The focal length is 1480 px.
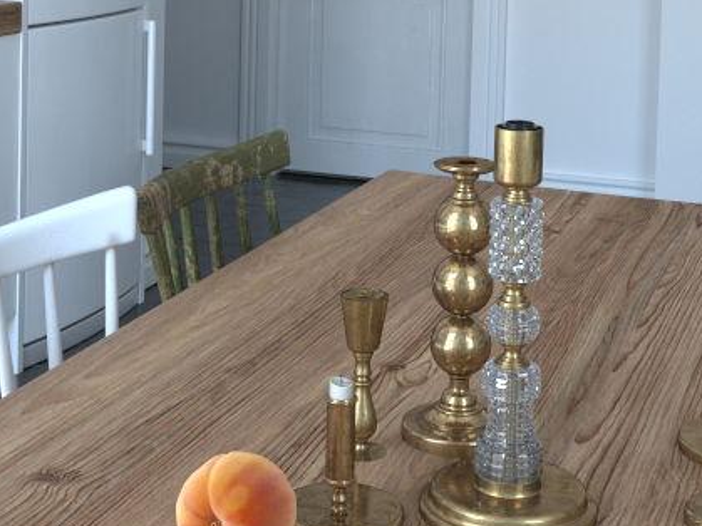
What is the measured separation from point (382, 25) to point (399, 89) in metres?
0.25

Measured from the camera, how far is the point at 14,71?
340cm

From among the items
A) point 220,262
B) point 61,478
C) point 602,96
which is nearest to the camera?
point 61,478

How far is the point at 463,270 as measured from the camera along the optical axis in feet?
4.30

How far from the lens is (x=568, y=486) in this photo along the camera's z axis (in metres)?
1.22

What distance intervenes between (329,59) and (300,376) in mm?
4210

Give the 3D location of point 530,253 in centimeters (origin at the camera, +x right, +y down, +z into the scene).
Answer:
(14, -1, 116)

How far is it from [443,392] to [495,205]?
0.85 ft

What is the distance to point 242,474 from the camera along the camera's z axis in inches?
43.0

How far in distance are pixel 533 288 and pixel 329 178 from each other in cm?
408

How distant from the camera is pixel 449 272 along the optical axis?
1313mm

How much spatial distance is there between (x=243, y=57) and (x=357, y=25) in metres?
0.46

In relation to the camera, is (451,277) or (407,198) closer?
(451,277)

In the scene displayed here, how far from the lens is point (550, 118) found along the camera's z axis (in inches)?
210

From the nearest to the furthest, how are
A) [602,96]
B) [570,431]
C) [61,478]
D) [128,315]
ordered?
1. [61,478]
2. [570,431]
3. [128,315]
4. [602,96]

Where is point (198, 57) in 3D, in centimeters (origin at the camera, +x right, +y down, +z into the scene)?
(-60, -79, 575)

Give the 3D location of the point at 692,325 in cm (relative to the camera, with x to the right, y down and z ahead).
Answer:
(38, 7, 169)

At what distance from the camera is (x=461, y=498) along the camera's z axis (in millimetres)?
1195

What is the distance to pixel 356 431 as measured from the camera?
131 cm

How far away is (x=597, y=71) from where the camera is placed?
17.2 ft

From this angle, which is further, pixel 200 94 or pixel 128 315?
pixel 200 94

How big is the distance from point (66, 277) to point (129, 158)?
401mm
